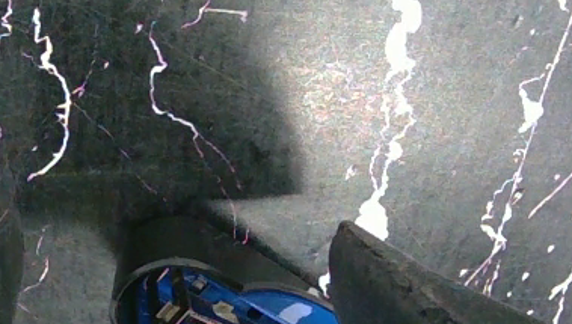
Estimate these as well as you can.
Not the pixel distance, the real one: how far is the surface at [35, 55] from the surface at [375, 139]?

0.083 metres

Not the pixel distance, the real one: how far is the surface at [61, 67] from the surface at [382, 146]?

0.079 metres

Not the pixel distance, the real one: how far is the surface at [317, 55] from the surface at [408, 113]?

0.029 metres

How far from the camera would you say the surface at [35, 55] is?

Close to 0.132 metres.

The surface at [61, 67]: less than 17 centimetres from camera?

Yes.

